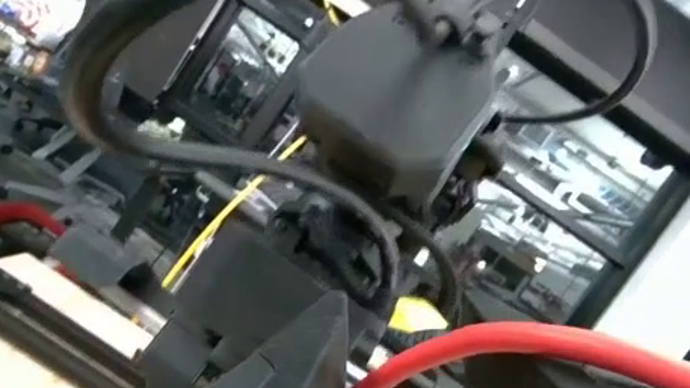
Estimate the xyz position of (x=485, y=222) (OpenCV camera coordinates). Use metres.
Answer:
(1.054, 0.220, 3.657)

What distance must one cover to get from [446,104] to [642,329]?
3.601 meters

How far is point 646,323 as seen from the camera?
3.082m

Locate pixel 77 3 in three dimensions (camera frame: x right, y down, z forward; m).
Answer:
(-1.621, -1.149, 3.029)

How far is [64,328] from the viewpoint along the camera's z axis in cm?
57.1

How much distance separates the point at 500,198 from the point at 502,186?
3.56 inches

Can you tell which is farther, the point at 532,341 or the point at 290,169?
the point at 290,169

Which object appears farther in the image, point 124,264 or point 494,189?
point 494,189

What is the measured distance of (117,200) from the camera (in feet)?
9.079

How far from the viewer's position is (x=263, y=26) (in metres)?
3.361

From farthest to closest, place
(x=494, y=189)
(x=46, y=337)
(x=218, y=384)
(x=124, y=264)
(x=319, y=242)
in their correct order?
(x=494, y=189), (x=46, y=337), (x=124, y=264), (x=319, y=242), (x=218, y=384)

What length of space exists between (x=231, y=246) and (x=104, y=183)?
9.571 ft

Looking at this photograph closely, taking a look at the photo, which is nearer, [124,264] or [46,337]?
[124,264]

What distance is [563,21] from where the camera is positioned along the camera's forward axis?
325.9cm

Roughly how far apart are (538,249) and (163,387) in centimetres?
376.6

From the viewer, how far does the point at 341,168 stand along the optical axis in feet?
0.555

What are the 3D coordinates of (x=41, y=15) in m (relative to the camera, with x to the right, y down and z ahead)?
(-1.689, -0.987, 2.774)

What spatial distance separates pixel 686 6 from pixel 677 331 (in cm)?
204.1

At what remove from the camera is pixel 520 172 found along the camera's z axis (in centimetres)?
364.1

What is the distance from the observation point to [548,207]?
3.569 metres

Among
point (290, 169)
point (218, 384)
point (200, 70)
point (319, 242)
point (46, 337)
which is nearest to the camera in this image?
point (218, 384)

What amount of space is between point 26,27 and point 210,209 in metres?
1.631

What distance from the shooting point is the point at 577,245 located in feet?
11.688
